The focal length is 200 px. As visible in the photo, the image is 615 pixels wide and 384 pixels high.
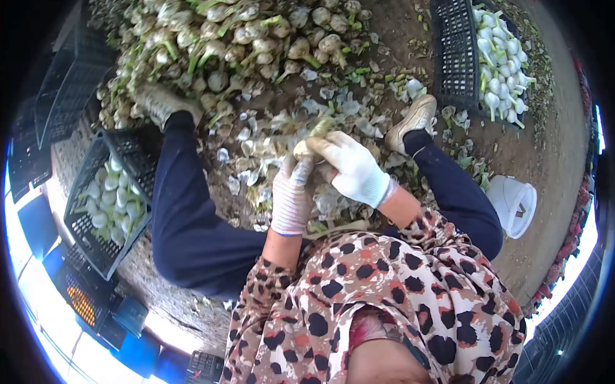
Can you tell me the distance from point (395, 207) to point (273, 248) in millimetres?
220

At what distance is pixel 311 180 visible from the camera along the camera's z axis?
377mm

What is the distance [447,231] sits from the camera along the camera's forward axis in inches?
11.42

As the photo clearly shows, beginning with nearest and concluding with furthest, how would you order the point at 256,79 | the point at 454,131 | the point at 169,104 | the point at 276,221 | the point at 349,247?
the point at 349,247, the point at 276,221, the point at 169,104, the point at 256,79, the point at 454,131

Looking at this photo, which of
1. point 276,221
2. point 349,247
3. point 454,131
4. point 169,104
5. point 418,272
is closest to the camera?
point 418,272

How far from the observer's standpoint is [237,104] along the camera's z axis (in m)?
0.531

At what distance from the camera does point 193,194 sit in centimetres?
38.2

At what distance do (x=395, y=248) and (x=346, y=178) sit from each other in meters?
0.135

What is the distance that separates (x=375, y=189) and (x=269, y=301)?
0.880 ft

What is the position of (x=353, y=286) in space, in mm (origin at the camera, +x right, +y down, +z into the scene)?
(60, 122, 232)

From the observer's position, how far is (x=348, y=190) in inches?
12.51

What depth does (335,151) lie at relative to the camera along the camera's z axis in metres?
0.293

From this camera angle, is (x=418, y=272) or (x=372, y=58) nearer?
(x=418, y=272)

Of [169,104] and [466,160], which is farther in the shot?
[466,160]

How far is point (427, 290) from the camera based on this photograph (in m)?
0.186

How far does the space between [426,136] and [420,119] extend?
0.058 meters

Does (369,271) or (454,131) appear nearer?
(369,271)

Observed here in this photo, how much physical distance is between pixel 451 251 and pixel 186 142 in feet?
1.949

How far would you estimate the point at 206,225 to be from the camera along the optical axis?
34.8 centimetres

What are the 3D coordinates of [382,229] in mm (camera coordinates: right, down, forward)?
(289, 142, 716)

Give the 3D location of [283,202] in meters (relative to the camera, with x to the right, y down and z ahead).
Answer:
(-0.039, 0.017, 0.320)

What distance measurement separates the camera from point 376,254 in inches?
9.97

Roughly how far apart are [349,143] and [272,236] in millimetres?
202
